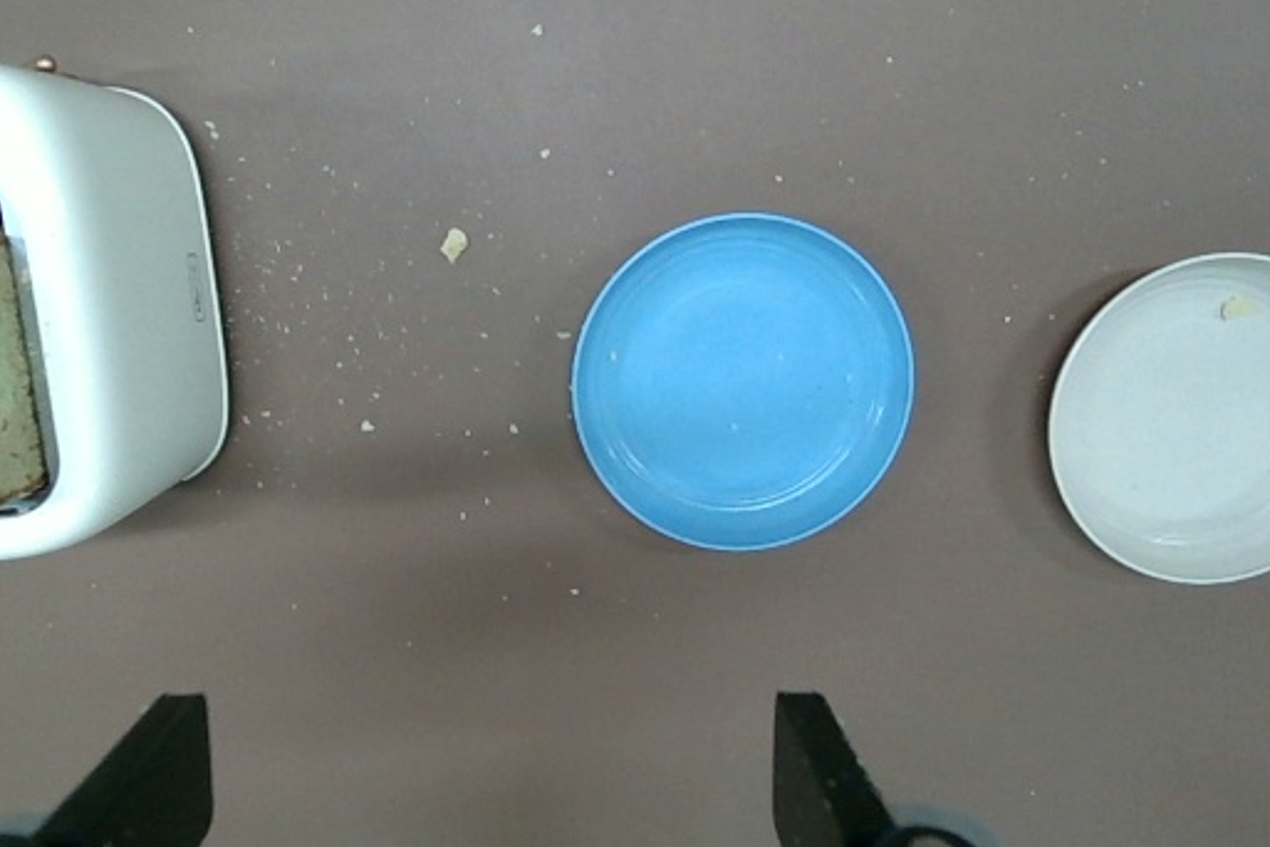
The distance between the camera and the beige plate at x=1196, y=422 comes out to 561mm.
The white toaster is at a depth of 452mm.
The true width of the blue plate at x=743, y=380 is 199mm.
The distance between the lens and the blue plate at x=743, y=380 is 576mm.
The distance of the beige plate at x=1196, y=422 from the white toaster at x=129, y=276 is about 595mm.
